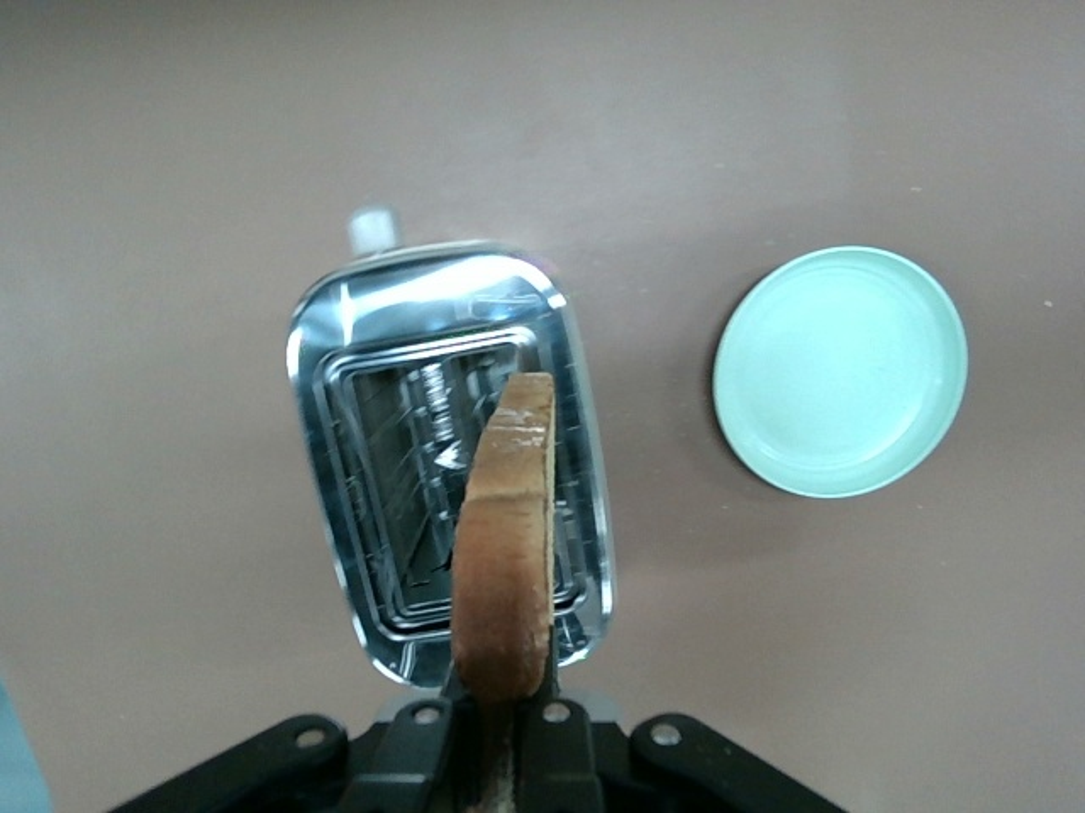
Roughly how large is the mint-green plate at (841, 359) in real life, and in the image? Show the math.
Actual size ≈ 19.8 cm
Edge pixels: (714, 372), (965, 372)
Size in pixels = 965 - 714 = 251 px
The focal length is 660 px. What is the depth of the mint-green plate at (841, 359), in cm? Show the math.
Depth = focal length × actual size / size in pixels = 660 × 19.8 / 251 = 52.1 cm
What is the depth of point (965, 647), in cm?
58.7
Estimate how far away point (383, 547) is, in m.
0.358
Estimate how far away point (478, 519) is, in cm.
13.2
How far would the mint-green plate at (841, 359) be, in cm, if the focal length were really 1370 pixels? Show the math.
Depth = focal length × actual size / size in pixels = 1370 × 19.8 / 251 = 108.1 cm
